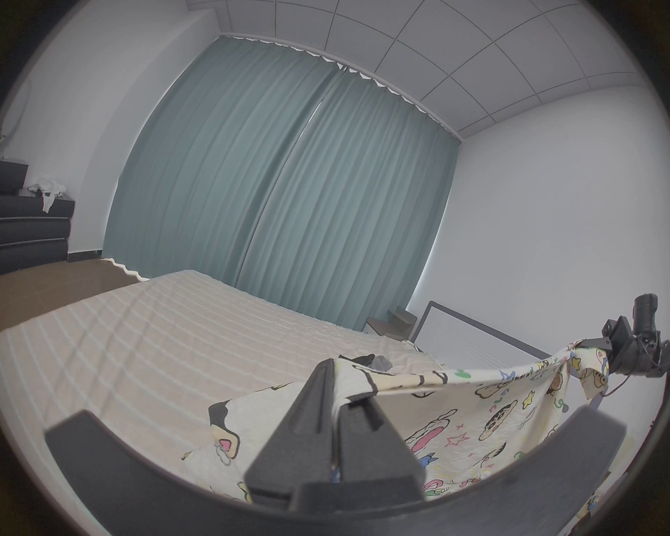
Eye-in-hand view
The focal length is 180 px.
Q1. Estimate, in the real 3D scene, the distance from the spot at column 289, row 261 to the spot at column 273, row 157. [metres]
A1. 0.9 m.

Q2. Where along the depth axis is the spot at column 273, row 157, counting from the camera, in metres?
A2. 1.3 m.

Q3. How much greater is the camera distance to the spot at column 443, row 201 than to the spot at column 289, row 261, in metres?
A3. 0.3 m.

